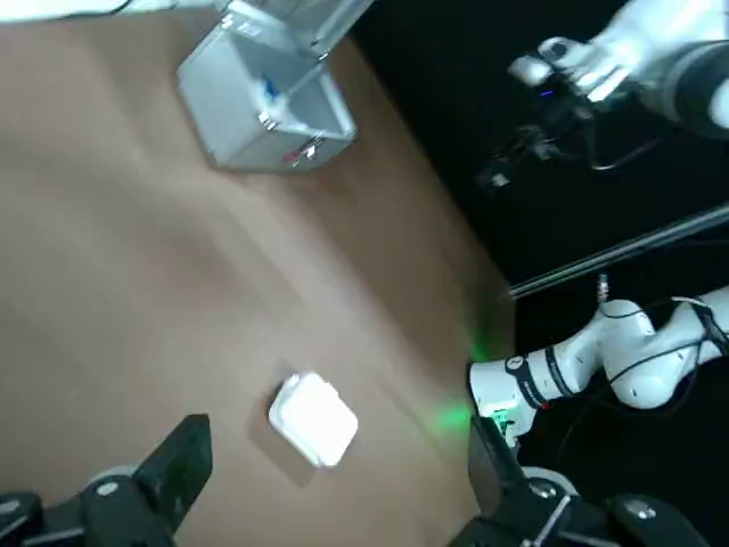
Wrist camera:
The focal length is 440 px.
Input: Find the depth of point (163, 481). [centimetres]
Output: 10.8 centimetres.
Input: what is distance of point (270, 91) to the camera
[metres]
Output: 0.744 metres.
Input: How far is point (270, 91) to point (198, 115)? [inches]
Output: 6.3 inches.
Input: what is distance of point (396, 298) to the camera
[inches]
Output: 36.6 inches.
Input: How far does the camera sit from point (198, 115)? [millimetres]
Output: 631 millimetres.
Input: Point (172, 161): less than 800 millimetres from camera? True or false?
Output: True.
